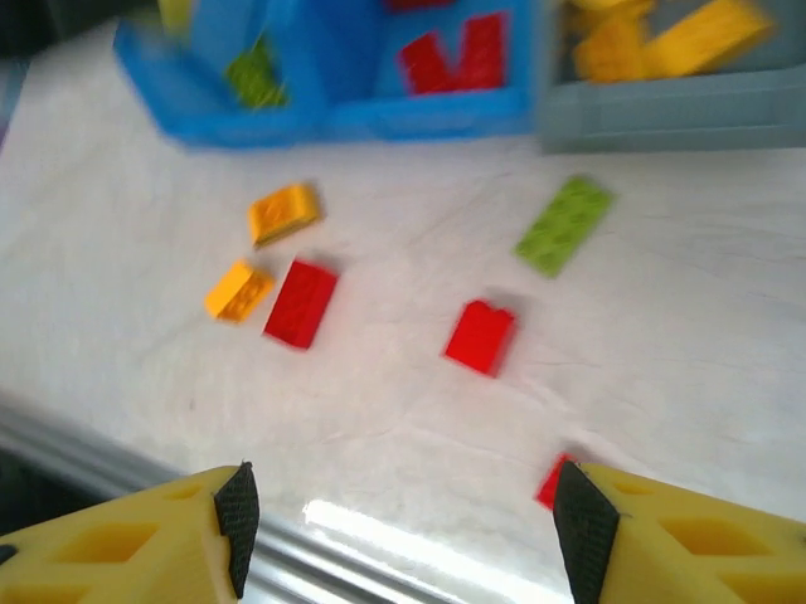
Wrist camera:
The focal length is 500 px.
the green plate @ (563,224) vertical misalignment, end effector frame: down by 21 millimeters
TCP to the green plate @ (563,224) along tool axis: 238 millimeters
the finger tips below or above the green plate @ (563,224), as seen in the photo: below
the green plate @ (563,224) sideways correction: right by 104 millimeters
